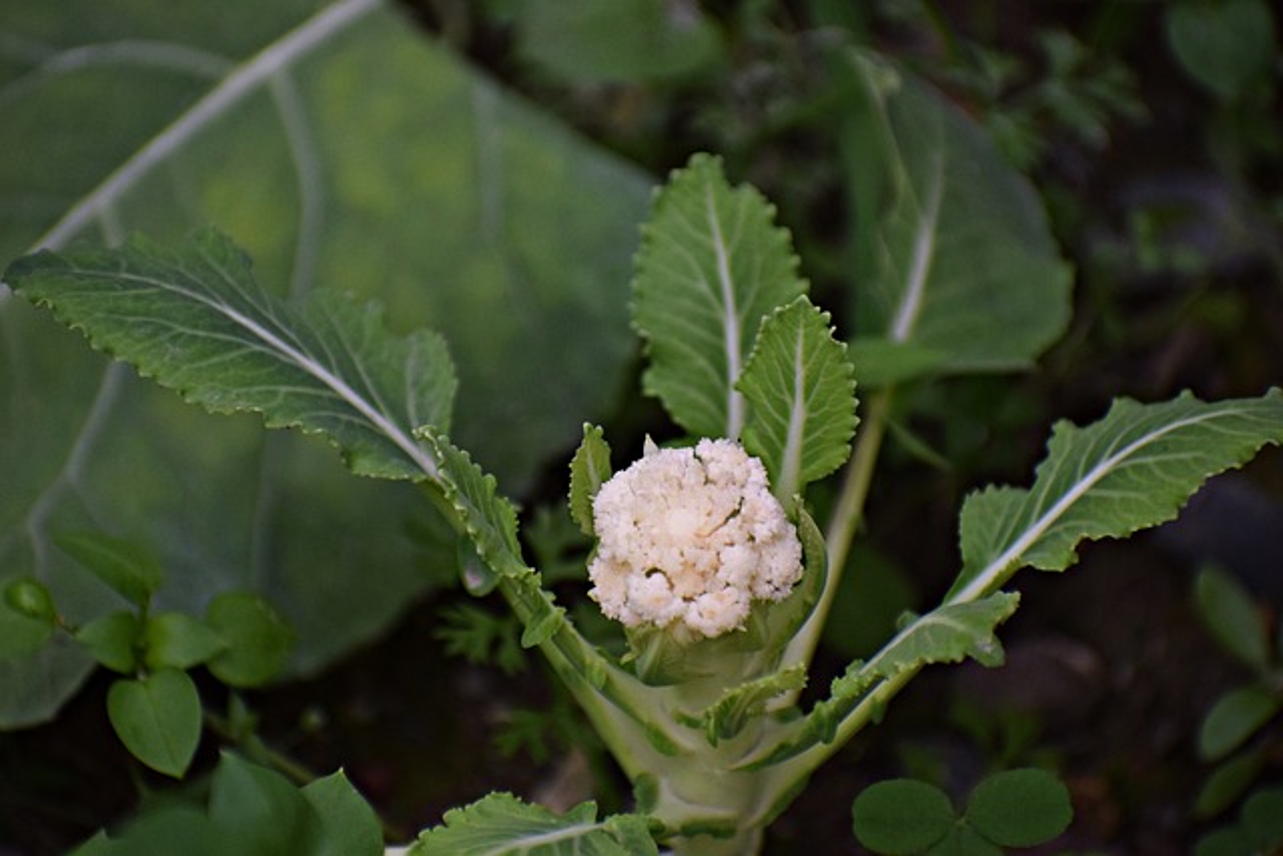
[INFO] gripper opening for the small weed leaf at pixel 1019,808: 1.8 centimeters
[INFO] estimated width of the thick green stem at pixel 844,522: 0.8 centimeters
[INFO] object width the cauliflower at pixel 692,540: 4.6 centimeters
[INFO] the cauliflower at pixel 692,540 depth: 50.5 centimeters
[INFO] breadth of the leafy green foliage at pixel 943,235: 5.9 centimeters
